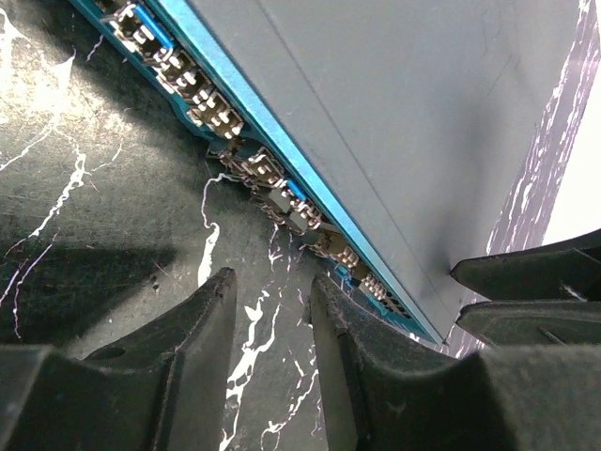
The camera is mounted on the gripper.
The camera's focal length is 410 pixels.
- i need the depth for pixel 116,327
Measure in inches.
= 5.4
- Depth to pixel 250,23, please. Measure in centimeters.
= 9.7
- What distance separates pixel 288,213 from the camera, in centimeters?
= 14.4
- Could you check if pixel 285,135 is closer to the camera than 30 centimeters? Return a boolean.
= true
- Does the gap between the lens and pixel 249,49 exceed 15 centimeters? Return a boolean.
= false
